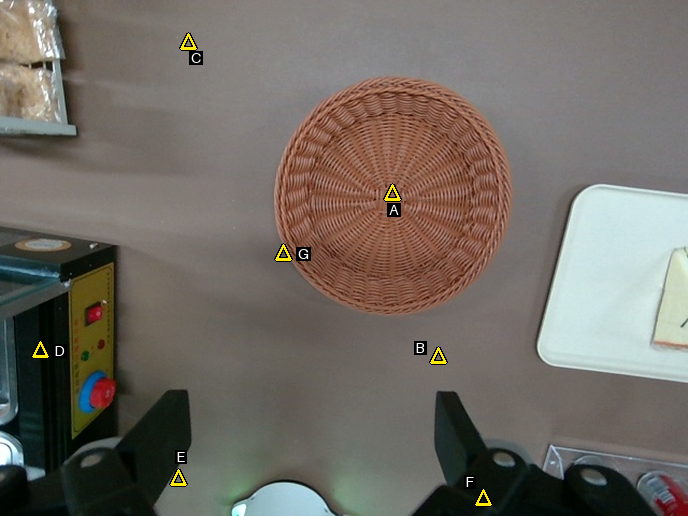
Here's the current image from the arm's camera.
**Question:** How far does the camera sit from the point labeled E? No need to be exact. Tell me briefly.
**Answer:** 28 in or so.

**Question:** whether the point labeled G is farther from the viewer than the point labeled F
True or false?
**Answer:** True.

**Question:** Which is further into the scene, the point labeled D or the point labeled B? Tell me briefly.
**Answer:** That would be the point labeled B.

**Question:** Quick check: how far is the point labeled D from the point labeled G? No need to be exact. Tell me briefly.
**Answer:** roughly 13 in

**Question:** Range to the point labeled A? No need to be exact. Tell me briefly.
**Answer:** Close to 22 in.

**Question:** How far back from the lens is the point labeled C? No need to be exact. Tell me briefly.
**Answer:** That's 21 in.

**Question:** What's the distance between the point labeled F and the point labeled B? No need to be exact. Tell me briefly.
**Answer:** Just about 22 in.

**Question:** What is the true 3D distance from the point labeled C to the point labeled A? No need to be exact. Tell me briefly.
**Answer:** Approximately 13 in.

